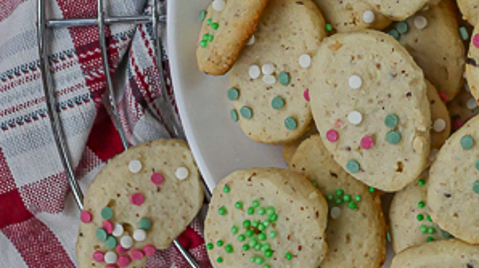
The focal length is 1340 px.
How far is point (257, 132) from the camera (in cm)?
43.1
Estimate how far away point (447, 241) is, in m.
0.423
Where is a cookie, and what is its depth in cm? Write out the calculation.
Location: (372, 108)
Opposite edges: (346, 34), (399, 190)
Apparent size = sqrt((399 - 346)^2 + (190 - 34)^2) = 165 px
Actual size: about 5.1 cm
Distance from the camera = focal length * actual size / apparent size = 1340 * 5.1 / 165 = 41.4 cm
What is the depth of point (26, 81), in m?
0.464
